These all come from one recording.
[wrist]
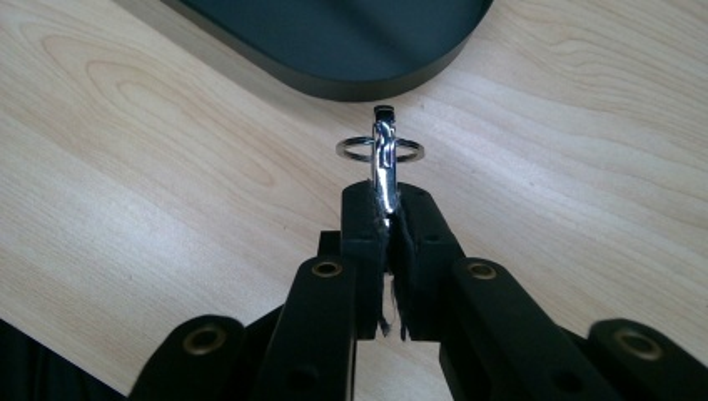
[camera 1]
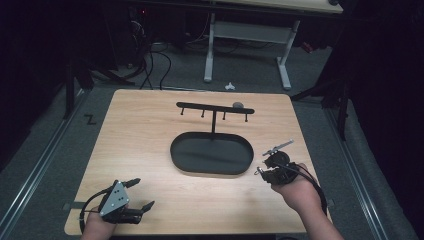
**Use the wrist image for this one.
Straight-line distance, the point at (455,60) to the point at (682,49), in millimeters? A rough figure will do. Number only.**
129

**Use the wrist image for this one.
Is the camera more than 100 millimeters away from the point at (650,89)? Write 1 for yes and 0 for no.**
1

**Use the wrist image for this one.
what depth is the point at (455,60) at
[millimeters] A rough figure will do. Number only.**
203

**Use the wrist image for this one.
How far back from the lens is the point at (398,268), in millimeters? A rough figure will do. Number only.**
90

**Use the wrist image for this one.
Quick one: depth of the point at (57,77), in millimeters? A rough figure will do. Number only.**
201

